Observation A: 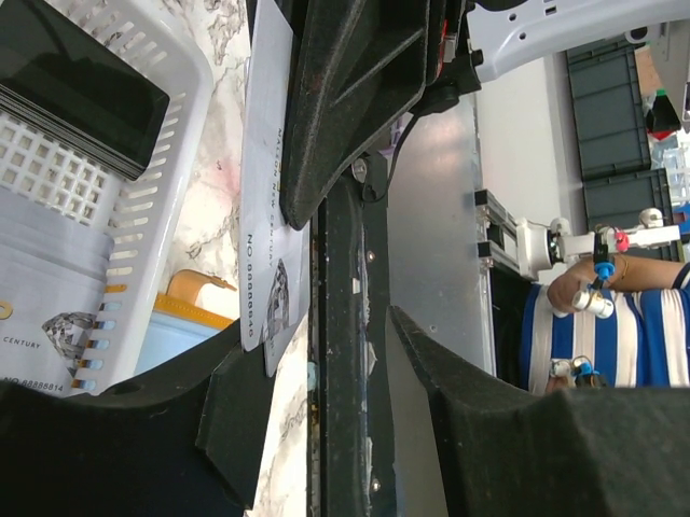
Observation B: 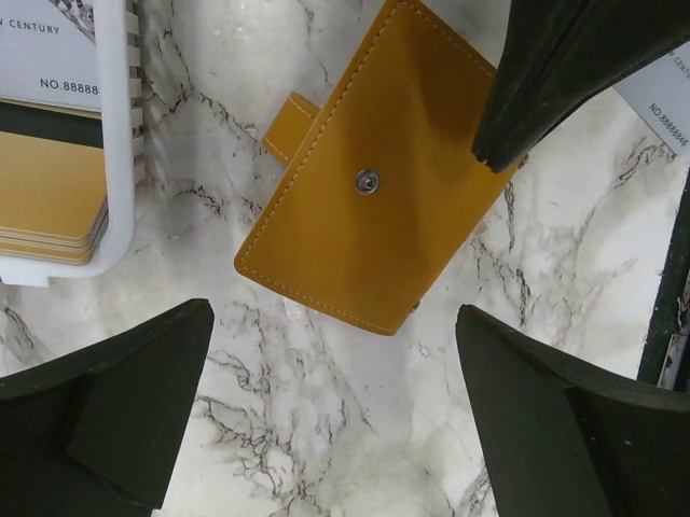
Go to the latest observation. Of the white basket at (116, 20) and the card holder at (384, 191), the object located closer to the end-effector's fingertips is the card holder.
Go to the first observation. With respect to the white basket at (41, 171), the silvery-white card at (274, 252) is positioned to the right in the frame.
